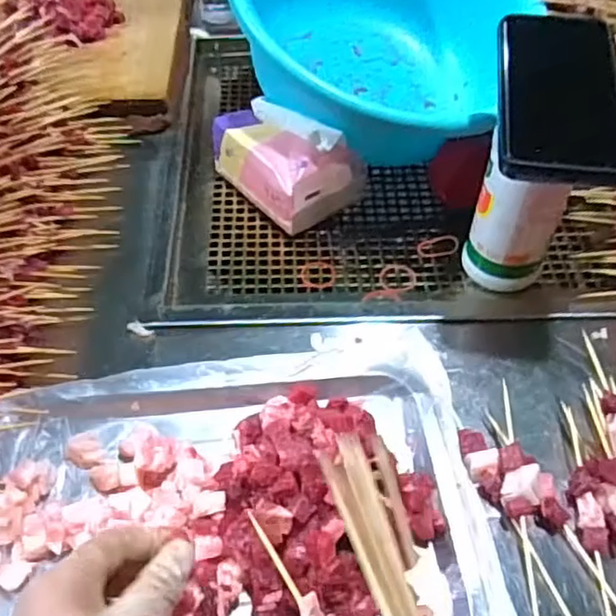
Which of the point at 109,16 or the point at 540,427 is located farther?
the point at 109,16

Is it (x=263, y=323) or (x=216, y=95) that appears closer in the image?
(x=263, y=323)

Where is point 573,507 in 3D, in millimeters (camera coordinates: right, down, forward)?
(167, 126, 404)

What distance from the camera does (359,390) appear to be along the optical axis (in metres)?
0.452

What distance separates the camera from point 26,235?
51.7 centimetres

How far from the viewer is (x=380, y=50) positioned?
70.6 cm

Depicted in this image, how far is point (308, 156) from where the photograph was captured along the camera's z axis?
553 millimetres

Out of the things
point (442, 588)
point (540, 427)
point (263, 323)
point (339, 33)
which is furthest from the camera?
point (339, 33)

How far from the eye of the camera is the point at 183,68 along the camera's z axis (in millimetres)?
696

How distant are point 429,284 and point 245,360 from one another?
0.615 feet

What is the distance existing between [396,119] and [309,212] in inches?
4.15

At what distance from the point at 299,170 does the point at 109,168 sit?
0.181 m

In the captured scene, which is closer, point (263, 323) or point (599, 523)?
point (599, 523)

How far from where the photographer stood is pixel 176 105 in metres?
0.661

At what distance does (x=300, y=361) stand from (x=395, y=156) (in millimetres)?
234

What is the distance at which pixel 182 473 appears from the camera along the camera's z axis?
401mm

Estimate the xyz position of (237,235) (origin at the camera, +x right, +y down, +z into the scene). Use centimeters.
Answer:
(-6.4, -6.5, 58.6)

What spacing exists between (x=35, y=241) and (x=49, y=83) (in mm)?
193

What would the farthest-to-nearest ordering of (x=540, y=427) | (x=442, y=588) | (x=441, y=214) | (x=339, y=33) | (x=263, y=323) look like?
1. (x=339, y=33)
2. (x=441, y=214)
3. (x=263, y=323)
4. (x=540, y=427)
5. (x=442, y=588)

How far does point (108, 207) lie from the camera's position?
22.53 inches

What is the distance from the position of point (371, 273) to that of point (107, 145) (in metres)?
0.276

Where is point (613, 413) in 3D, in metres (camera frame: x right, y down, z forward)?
(0.190, 0.066, 0.404)

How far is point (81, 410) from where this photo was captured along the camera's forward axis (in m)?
0.430
